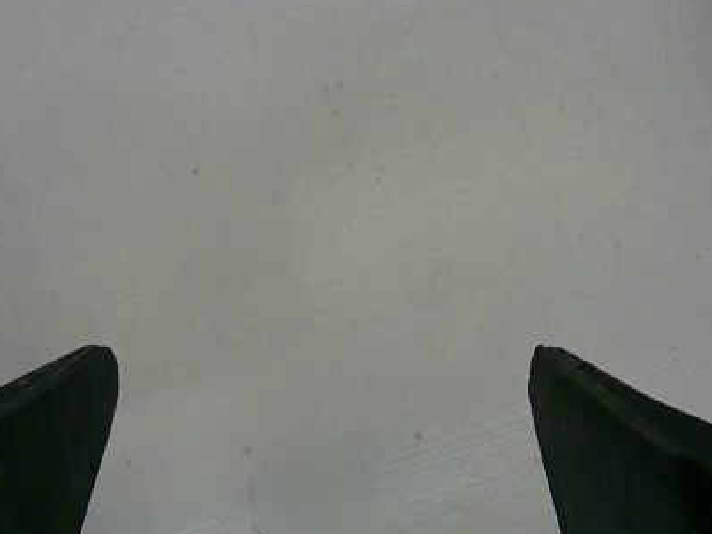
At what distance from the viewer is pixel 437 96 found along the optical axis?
1.306 feet

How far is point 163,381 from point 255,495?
0.253 feet

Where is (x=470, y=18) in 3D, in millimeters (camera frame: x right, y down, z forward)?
(67, -145, 407)

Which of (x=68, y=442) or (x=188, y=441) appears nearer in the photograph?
(x=68, y=442)

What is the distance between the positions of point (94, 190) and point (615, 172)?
294mm

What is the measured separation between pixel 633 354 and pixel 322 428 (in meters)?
0.181

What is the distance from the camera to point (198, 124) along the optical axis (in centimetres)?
38.0

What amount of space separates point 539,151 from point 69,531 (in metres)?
0.339

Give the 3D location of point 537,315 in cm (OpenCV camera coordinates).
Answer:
(10.2, 2.7, 38.8)

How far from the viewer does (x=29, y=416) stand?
10.8 cm

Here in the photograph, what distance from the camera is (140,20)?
1.257 feet

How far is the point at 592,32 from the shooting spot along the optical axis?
41.5 cm

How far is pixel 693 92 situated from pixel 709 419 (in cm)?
19.4

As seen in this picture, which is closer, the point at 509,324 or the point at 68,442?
the point at 68,442

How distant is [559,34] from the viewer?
0.412 metres

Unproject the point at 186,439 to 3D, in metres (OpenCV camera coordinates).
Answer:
(-0.089, 0.090, 0.358)

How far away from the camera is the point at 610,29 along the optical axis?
16.40 inches

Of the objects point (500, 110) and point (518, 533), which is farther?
point (500, 110)

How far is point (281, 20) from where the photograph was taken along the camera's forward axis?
0.393 m

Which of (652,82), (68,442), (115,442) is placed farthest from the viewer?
(652,82)

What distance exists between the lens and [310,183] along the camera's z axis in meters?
0.383

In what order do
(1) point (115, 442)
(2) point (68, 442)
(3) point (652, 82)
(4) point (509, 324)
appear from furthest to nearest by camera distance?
1. (3) point (652, 82)
2. (4) point (509, 324)
3. (1) point (115, 442)
4. (2) point (68, 442)

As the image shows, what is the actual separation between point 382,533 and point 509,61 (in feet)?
0.903
